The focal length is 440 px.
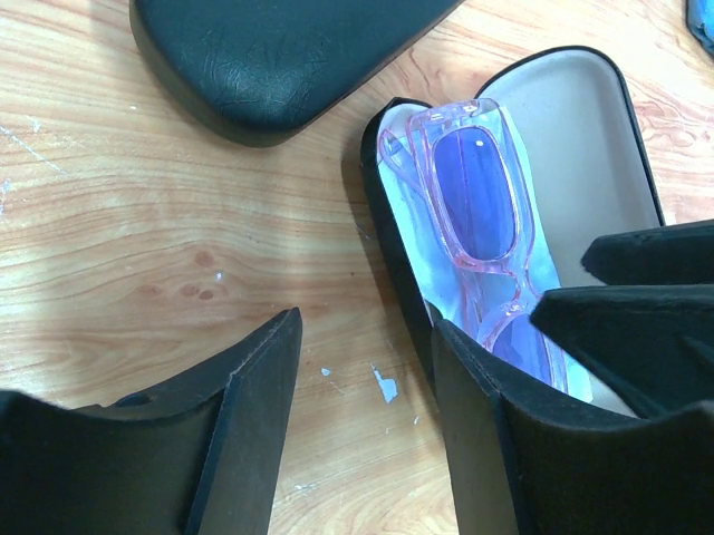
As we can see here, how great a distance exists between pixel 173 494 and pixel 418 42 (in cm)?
19.8

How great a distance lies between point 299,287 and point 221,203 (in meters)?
0.04

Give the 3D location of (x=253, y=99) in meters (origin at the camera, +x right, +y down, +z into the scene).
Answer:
(-0.030, -0.047, 0.119)

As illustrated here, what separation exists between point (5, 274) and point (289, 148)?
0.303 ft

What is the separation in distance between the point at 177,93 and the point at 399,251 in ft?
0.27

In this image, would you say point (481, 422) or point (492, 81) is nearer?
point (481, 422)

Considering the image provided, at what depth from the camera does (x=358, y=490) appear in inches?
6.39

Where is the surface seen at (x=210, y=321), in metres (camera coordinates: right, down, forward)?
(-0.049, 0.016, 0.138)

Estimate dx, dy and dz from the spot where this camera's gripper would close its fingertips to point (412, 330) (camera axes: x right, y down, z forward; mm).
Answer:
(19, 3, 11)

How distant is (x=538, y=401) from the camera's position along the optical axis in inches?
3.06

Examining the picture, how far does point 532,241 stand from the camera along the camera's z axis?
172 mm

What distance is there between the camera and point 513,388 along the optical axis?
0.09m

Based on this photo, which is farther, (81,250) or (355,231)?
(355,231)

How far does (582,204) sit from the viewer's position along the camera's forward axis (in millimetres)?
175

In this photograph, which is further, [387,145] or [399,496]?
[399,496]

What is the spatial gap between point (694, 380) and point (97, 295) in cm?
15.4

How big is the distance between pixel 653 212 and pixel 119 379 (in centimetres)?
18.8

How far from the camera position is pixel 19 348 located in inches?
4.40

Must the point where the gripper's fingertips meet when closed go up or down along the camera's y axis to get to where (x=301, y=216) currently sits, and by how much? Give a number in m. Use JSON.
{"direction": "up", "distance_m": 0.038}

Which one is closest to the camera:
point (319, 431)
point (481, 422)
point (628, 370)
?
point (481, 422)

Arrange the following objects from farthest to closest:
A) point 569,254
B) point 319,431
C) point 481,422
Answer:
point 569,254 → point 319,431 → point 481,422

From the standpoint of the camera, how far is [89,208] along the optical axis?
123 mm

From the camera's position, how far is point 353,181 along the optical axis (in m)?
0.17

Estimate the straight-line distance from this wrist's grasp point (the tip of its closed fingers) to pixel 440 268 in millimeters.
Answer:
35

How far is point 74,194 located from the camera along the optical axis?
121 millimetres

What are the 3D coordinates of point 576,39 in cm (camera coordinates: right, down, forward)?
(13.2, -14.5, 26.8)

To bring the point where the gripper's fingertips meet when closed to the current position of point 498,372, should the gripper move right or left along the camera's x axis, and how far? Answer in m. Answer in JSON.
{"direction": "right", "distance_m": 0.030}
